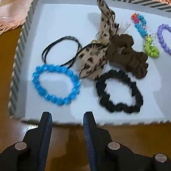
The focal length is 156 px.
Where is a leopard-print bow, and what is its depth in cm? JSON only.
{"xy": [90, 58], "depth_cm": 17.9}
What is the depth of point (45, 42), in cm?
24.6
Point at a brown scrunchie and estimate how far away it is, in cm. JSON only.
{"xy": [133, 60], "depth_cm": 20.0}
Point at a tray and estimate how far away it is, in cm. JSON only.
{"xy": [17, 68], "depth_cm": 19.5}
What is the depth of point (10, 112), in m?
0.166
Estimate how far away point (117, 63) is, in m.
0.231
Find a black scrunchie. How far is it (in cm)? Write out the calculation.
Position in the image: (119, 107)
Opposite edges: (113, 69), (124, 112)
Span in pixels = sqrt((124 - 113)^2 + (112 - 69)^2) = 44 px
True span: about 6.0 cm
Distance from the camera = focal length * true span / span in pixels = 156 * 6.0 / 44 = 21.3 cm
